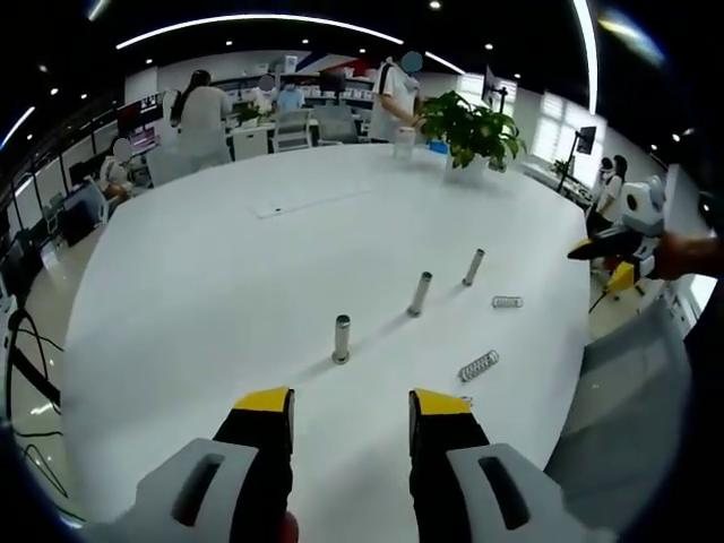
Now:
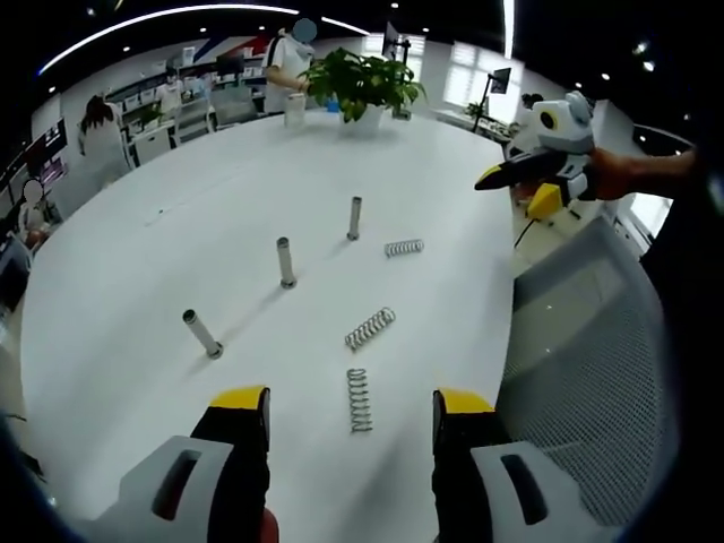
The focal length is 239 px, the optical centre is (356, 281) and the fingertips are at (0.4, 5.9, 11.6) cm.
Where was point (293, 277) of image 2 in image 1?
[420, 308]
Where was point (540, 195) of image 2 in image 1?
[619, 272]
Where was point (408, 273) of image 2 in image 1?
[509, 325]
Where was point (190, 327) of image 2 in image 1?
[339, 332]
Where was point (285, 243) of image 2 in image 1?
[428, 278]
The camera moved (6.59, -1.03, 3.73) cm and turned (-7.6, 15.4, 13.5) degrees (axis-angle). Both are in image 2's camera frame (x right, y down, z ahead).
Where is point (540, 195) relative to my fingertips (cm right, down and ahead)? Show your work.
Same point in image 1: (619, 272)
Lens distortion: too large to triangulate
Depth ≈ 17.7 cm
Right of the camera ≈ 18.6 cm
Down from the camera ≈ -8.7 cm
From the fingertips = (right, down, depth) - fingertips = (18.6, -8.7, 17.7) - (0.4, 5.9, 11.6) = (18.2, -14.6, 6.1) cm
Would the fingertips close on that exact spot? no
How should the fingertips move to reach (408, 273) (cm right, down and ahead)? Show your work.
Same point in image 1: (509, 325)
Lens distortion: too large to triangulate
Depth ≈ 27.5 cm
Right of the camera ≈ 6.2 cm
Down from the camera ≈ -1.0 cm
From the fingertips = (right, down, depth) - fingertips = (6.2, -1.0, 27.5) - (0.4, 5.9, 11.6) = (5.8, -6.9, 15.9) cm
Would the fingertips close on that exact spot? no
